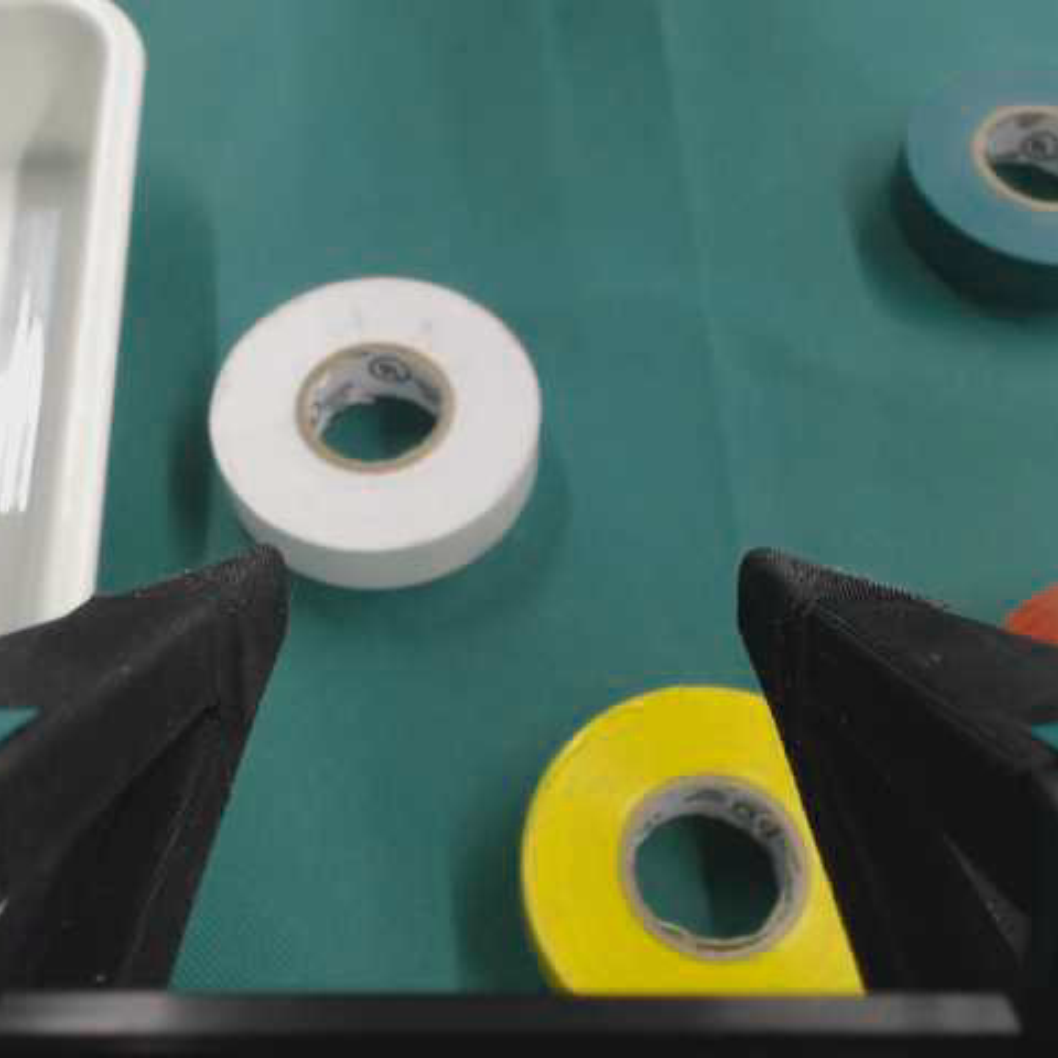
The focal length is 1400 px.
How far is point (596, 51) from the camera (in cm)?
40.5
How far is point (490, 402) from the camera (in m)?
0.32
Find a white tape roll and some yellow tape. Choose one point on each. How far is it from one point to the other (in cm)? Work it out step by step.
White tape roll: pixel (393, 523), depth ≈ 30.6 cm
Yellow tape: pixel (682, 750), depth ≈ 28.0 cm
Gap in the image plane ≈ 7.5 cm
Depth gap = 30.6 - 28.0 = 2.6 cm
Distance = √(gap in the image plane² + depth gap²) = √(7.5² + 2.6²) = 7.9 cm
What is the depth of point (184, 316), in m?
0.36
